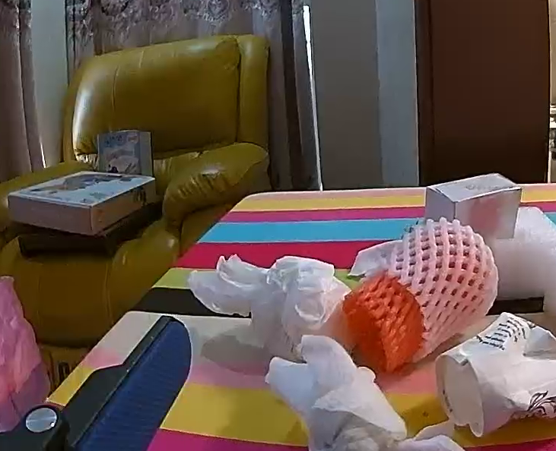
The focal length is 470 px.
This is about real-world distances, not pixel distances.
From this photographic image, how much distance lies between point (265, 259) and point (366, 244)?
4.12 inches

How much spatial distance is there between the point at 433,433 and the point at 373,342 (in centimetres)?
7.6

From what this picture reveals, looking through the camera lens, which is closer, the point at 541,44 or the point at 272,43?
the point at 541,44

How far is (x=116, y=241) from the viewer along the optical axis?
1.163 m

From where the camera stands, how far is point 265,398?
28.1cm

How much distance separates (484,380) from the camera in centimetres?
19.7

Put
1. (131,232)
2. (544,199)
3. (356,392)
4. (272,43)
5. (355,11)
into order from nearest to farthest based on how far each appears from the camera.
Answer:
1. (356,392)
2. (544,199)
3. (131,232)
4. (355,11)
5. (272,43)

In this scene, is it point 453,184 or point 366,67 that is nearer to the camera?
point 453,184

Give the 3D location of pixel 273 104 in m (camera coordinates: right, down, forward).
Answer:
(-0.028, -0.488, 1.871)

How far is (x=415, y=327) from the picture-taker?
26.2 centimetres

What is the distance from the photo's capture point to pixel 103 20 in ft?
6.167

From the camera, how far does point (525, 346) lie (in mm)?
216

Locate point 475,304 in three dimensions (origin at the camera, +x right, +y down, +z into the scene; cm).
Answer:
(12.4, 5.3, 27.8)

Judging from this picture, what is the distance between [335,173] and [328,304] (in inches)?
60.23

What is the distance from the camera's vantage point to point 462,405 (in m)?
0.216

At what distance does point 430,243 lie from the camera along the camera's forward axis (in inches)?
11.08

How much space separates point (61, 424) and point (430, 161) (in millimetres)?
882

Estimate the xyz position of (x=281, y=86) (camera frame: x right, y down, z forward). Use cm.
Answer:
(0.1, -55.6, 184.7)

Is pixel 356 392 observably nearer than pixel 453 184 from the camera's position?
Yes

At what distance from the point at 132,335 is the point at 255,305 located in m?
0.128

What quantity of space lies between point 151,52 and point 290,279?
5.326 feet

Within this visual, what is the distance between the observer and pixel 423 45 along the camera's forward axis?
814 millimetres

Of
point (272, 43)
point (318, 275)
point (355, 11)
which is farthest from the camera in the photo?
point (272, 43)
